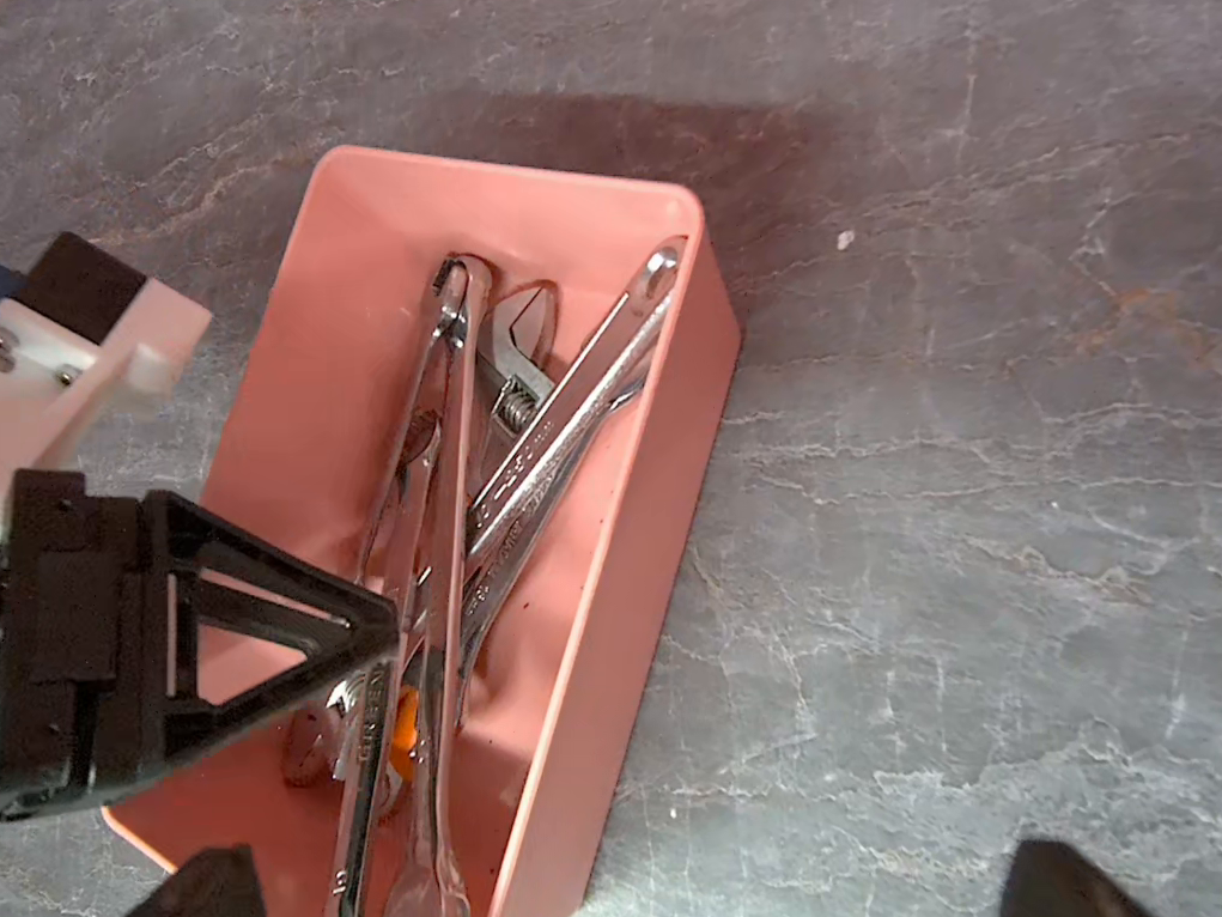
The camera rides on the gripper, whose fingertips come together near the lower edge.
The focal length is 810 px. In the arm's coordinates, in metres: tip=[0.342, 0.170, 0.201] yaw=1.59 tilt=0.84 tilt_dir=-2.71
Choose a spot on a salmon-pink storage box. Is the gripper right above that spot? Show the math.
Salmon-pink storage box: at (389, 208)
Spot straight below the gripper: (859, 770)
Offset right in the picture ≈ -0.154 m
Offset up in the picture ≈ 0.189 m
Picture right, in the arm's axes = (cos(yaw), sin(yaw)) = (cos(1.59), sin(1.59)) = (-0.019, 1.000)
Picture up, in the arm's axes = (-sin(yaw), cos(yaw)) = (-1.000, -0.019)
Move = offset right × picture right + offset up × picture up = -0.154 × (-0.019, 1.000) + 0.189 × (-1.000, -0.019) = (-0.186, -0.158) m
New position = tip + move = (0.342, 0.170) + (-0.186, -0.158) = (0.156, 0.012) m
Length of the move = √((-0.186)² + (-0.158)²) = 0.244 m
Lined up (within 0.02 m)? 0.244 ≥ 0.02, so no
